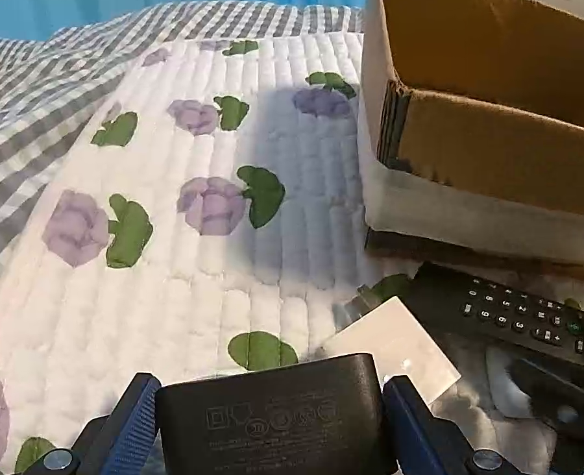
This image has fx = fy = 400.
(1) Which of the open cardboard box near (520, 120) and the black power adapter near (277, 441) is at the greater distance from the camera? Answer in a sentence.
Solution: Between the black power adapter near (277, 441) and the open cardboard box near (520, 120), the one that lies farther from the camera is the open cardboard box.
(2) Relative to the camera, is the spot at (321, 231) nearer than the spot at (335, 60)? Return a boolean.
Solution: True
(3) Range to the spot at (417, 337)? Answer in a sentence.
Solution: The spot at (417, 337) sits 17 centimetres from the camera.
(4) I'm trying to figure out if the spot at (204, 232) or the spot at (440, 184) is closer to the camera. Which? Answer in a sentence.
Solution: Between the spot at (440, 184) and the spot at (204, 232), the nearer to the camera turns out to be the spot at (440, 184).
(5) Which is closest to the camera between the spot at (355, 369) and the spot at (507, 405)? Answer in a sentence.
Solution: Comparing the spot at (355, 369) with the spot at (507, 405), the nearer to the camera is the spot at (355, 369).
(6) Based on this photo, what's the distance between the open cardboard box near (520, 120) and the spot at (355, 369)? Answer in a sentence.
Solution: Taking depth into account, the open cardboard box near (520, 120) and the spot at (355, 369) are 11 centimetres apart.
